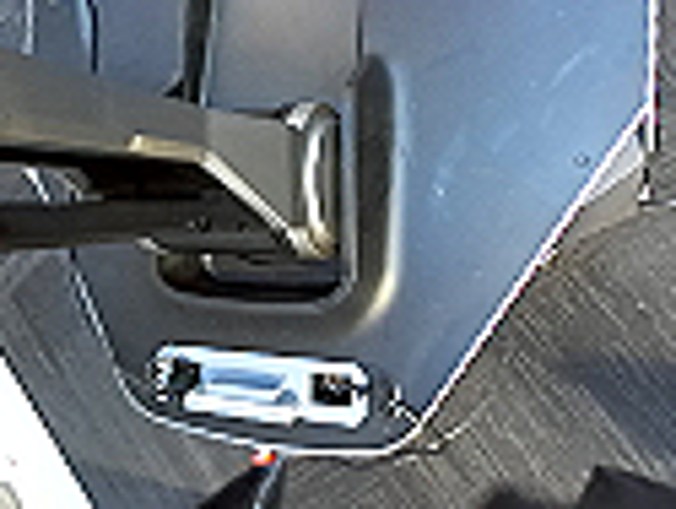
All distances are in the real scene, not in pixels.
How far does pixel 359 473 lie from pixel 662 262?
55.3 centimetres

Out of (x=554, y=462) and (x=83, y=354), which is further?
(x=83, y=354)

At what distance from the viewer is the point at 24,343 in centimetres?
102.5

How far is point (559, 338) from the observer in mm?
626

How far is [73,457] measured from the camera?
3.340 feet

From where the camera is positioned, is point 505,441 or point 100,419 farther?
point 100,419

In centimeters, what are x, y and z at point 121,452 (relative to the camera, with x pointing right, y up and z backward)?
(-43.9, -40.2, -96.9)

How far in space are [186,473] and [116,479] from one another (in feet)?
0.600

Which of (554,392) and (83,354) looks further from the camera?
(83,354)

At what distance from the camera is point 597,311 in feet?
1.984

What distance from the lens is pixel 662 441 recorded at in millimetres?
587

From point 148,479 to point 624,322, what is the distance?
2.974ft

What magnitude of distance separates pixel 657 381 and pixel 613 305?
0.109m

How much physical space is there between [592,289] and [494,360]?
164mm

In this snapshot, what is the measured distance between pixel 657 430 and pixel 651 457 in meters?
0.037

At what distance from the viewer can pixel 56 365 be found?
1.002m

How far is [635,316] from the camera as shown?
590mm

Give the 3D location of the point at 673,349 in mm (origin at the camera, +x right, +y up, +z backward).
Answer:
(423, -119, -576)

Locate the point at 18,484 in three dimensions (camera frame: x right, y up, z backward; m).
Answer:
(-0.642, -0.463, -0.963)

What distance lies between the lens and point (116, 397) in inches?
37.52

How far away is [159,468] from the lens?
0.940 m
